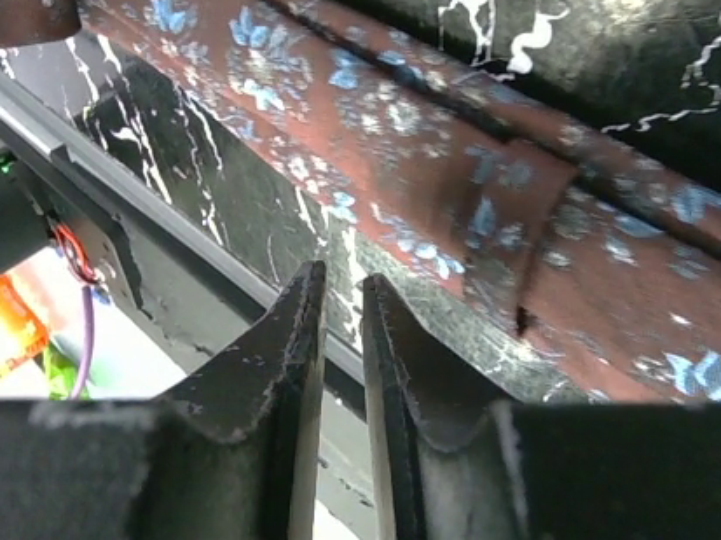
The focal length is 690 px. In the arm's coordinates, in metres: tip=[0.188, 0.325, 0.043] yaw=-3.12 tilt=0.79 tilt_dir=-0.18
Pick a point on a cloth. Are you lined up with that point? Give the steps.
Cloth: at (639, 278)
Spot straight below the gripper: (386, 252)
Error right in the picture: about 0.053 m
Error up in the picture: about 0.029 m (measured in the arm's xy plane; from this camera angle, the point appears below the landing spot)
Picture right, in the arm's axes = (cos(yaw), sin(yaw)) = (cos(-3.12), sin(-3.12)) = (-1.000, -0.022)
Picture up, in the arm's axes = (-sin(yaw), cos(yaw)) = (0.022, -1.000)
Move = error right * picture right + error up * picture up = 0.053 * (-1.000, -0.022) + 0.029 * (0.022, -1.000) = (-0.052, -0.030) m
New position = tip + move = (0.188, 0.325) + (-0.052, -0.030) = (0.136, 0.295) m
Length of the move = sqrt((-0.052)^2 + (-0.030)^2) = 0.060 m
Lined up (within 0.02 m)? 0.060 >= 0.02, so no
